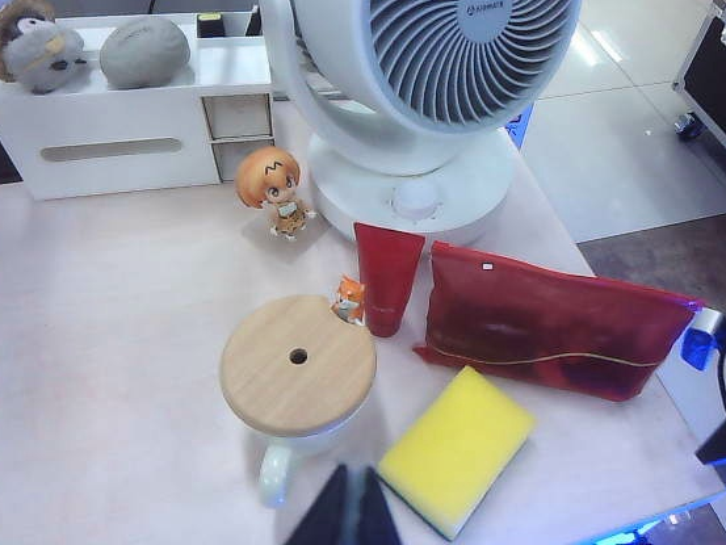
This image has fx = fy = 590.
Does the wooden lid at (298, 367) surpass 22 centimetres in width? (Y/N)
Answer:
N
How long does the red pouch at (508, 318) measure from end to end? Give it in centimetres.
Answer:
18.6 centimetres
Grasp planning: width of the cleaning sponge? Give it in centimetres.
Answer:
6.5 centimetres
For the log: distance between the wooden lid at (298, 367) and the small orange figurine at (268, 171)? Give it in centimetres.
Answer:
18.0 centimetres
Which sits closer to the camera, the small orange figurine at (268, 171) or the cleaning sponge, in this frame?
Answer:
the cleaning sponge
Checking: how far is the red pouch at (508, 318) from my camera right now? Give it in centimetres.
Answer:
46.8 centimetres
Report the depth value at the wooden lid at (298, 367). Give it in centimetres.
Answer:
40.1 centimetres
